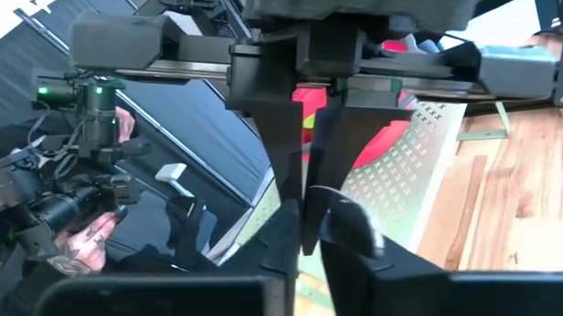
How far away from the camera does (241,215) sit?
7.359ft

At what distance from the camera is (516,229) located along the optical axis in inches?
13.15

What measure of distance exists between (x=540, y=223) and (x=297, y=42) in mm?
373

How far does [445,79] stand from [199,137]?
6.775 feet

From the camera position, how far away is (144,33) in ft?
0.340

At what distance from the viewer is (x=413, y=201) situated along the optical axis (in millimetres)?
264

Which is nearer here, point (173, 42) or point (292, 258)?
point (292, 258)

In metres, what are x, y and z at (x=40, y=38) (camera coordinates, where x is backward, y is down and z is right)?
(-1.693, -0.687, -1.389)

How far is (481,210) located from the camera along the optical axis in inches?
14.69

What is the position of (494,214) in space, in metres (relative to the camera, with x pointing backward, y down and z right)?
(-0.360, 0.070, 0.264)

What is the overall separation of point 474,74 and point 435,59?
1.8 centimetres

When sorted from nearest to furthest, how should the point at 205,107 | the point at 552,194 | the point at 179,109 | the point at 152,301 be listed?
the point at 152,301
the point at 552,194
the point at 179,109
the point at 205,107

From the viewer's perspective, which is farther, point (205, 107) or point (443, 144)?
point (205, 107)

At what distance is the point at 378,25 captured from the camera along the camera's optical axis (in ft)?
0.350

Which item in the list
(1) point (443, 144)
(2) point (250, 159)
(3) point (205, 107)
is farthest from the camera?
(2) point (250, 159)

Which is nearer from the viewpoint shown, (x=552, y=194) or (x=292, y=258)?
(x=292, y=258)

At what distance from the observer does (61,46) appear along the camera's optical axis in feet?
5.707

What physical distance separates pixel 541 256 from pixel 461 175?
0.474ft

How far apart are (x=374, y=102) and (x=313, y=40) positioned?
35mm

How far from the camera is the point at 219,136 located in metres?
2.206

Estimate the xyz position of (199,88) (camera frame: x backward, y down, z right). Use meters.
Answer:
(-2.144, -0.503, -0.598)

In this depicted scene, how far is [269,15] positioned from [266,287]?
0.091m

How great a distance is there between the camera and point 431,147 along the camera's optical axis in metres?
0.291
